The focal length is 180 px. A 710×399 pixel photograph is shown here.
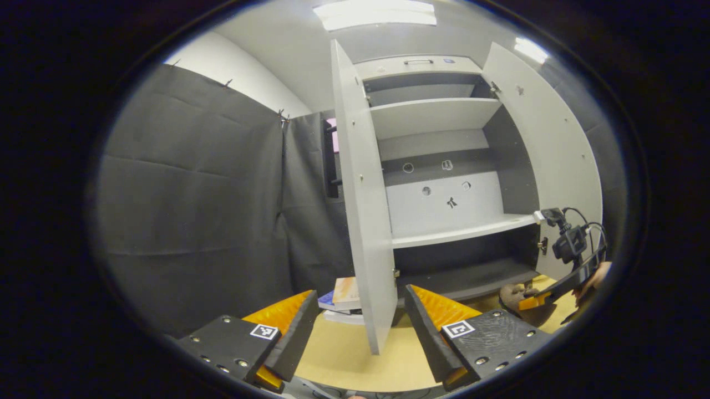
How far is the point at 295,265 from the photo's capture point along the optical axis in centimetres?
99.3

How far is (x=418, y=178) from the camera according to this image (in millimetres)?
675

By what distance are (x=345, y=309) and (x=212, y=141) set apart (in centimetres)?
104.6

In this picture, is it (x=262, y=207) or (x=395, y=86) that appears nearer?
(x=395, y=86)

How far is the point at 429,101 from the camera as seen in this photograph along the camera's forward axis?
44.3 cm

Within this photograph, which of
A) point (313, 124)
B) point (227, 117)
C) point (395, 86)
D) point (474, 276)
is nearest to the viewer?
point (474, 276)

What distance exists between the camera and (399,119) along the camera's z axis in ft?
1.845

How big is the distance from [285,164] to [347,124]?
1.019 m

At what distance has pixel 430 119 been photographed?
1.811ft

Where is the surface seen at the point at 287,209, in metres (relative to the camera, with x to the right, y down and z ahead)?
(-0.429, 0.053, 1.047)

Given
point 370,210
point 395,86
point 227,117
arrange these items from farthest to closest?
point 227,117 > point 395,86 > point 370,210

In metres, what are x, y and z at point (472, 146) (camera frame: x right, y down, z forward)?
(0.496, -0.270, 0.603)

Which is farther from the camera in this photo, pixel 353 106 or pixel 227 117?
pixel 227 117

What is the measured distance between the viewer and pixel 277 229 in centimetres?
98.6

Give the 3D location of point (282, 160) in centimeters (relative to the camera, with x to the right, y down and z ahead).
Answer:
(-50.5, -32.8, 111.8)

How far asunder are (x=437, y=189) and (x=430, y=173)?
7.8 centimetres

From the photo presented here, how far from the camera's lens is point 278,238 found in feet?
3.180

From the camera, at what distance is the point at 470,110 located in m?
0.459

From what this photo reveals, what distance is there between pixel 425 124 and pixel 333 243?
82.6cm

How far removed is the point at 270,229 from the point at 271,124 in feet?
2.806

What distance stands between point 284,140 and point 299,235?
775mm

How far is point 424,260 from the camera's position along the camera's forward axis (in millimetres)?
620

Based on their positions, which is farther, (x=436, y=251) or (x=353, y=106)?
(x=436, y=251)
